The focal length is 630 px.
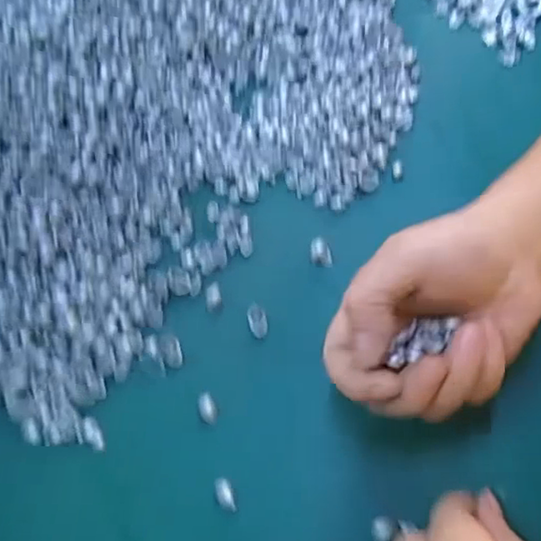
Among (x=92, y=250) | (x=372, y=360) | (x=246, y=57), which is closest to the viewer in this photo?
(x=372, y=360)

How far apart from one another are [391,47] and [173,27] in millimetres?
144

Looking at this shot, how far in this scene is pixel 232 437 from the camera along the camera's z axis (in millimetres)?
331

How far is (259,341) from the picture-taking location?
13.55 inches

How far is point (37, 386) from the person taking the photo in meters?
0.350

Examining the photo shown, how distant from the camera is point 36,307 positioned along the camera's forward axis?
360 mm

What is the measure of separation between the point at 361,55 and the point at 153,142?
0.486 ft

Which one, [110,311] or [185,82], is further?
[185,82]

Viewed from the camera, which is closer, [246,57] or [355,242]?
[355,242]

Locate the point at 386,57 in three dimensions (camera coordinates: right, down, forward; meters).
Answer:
(0.077, -0.142, 0.410)

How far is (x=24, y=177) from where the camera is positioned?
1.220ft

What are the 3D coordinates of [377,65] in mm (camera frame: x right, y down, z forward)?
(71, -136, 407)

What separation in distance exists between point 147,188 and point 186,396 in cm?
13.3

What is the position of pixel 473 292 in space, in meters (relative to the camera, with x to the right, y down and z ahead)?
(0.087, 0.009, 0.264)

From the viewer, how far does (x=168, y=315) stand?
0.360 m

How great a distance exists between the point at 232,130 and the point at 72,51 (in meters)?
0.108

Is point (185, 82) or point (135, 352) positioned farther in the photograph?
point (185, 82)

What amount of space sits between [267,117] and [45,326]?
0.602 feet

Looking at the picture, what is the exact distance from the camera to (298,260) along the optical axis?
1.193 ft

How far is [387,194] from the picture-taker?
0.378 m

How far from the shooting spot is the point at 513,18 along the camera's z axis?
40.7cm

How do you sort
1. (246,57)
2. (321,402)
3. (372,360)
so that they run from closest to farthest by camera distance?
1. (372,360)
2. (321,402)
3. (246,57)

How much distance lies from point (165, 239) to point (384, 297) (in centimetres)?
17.3
